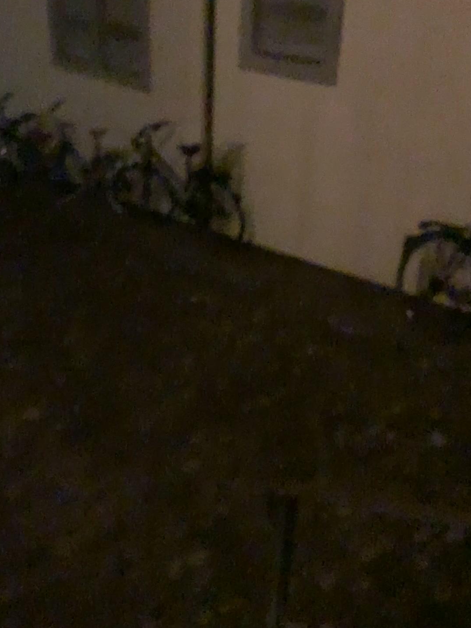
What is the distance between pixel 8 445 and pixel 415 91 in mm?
3369

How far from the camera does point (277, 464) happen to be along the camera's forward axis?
3.45m

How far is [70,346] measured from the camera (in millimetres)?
4587

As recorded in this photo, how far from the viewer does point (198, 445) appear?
3614 mm

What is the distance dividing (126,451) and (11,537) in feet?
2.45

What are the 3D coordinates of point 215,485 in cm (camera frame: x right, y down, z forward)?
(-9, 80, 331)

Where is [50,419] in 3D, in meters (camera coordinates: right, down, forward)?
(-1.00, 0.57, 3.83)

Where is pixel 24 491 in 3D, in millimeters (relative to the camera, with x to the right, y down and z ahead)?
(-968, 816, 3262)

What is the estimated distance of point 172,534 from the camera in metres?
3.01

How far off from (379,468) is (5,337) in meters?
2.64

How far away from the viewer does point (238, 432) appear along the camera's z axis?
3.73m

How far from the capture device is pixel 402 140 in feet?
16.1

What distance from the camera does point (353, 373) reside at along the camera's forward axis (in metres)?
4.31

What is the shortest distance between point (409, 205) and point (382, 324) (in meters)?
0.87

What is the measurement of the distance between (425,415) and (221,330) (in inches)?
60.9

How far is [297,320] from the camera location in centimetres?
495

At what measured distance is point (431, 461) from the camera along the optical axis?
3414 millimetres
